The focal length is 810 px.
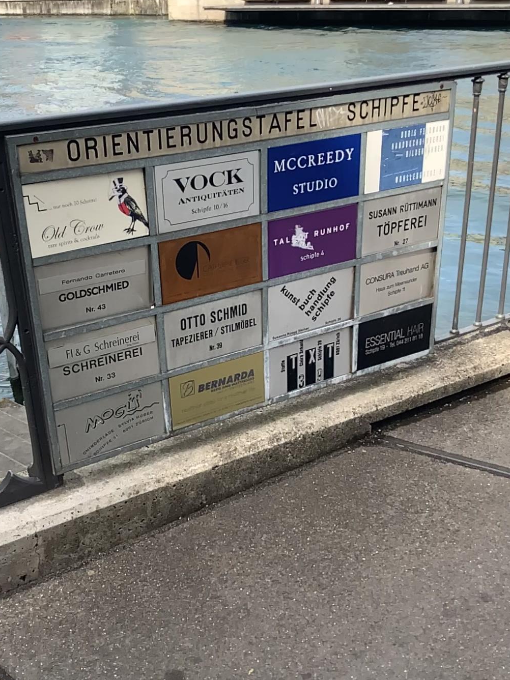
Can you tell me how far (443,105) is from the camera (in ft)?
8.39

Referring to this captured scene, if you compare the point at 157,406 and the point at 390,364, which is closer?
the point at 157,406

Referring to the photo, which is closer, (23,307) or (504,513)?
(23,307)

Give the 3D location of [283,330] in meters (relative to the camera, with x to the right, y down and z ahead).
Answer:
(0.09, -0.03, 2.51)

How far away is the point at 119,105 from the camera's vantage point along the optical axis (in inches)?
80.4

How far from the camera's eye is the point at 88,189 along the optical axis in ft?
6.60

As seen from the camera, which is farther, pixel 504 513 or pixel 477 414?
pixel 477 414

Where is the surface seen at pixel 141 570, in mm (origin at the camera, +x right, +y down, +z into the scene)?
(-309, 631, 2201)

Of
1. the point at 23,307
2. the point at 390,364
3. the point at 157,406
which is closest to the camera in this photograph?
the point at 23,307

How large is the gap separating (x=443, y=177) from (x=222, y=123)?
0.86 meters

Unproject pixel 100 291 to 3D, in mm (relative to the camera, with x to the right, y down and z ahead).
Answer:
(-410, -127, 2131)

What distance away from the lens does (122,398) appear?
2268mm

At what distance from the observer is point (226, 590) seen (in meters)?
2.12

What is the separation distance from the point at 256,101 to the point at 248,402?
0.90m

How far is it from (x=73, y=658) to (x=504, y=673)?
1.00m

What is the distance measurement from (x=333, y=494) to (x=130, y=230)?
3.30 feet

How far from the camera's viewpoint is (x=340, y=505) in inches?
95.3

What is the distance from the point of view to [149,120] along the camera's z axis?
2054 millimetres

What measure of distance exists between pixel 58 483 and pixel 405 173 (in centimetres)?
141

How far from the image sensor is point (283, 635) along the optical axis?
1.97m

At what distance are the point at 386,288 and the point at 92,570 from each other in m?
1.29

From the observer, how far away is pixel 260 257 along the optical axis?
236cm

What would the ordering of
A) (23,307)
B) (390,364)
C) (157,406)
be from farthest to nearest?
(390,364), (157,406), (23,307)
